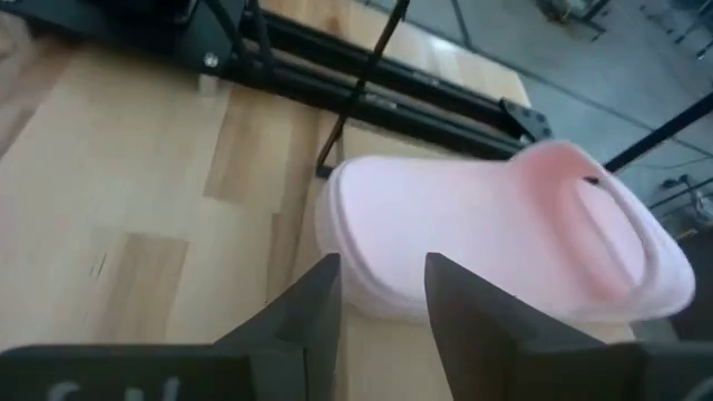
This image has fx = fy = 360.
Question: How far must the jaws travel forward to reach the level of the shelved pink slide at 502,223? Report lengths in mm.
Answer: Around 86 millimeters to go.

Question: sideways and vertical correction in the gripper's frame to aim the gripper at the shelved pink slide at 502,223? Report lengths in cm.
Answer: You'd move 7.1 centimeters to the right and 2.5 centimeters down.

